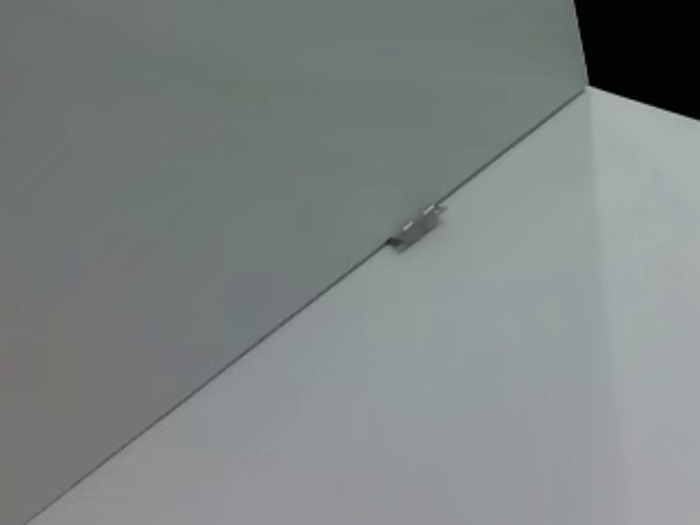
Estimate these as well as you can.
Looking at this photo, what's the depth of pixel (x=171, y=251) (centimeters)?
77.8 centimeters
Need depth of pixel (x=266, y=510) from the camera. (in centimeters)
74.5 centimeters
In this picture, how far from the camera is pixel (x=251, y=25) (centimeters)?
76.0 centimeters
Can you tell how far pixel (x=563, y=351) is from the camera (centimeters)?
78.7 centimeters
